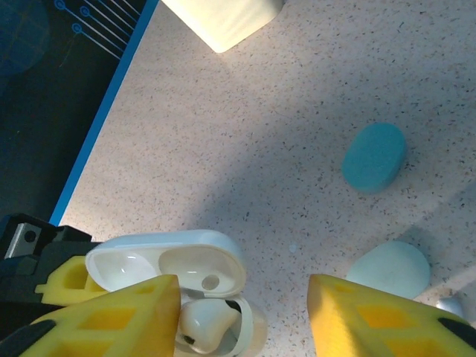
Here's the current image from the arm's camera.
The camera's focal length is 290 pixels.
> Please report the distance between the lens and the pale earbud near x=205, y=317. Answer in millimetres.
89 mm.
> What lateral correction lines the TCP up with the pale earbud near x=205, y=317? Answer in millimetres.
12 mm to the left.
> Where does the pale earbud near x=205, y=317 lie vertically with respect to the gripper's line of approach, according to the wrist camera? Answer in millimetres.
5 mm down.
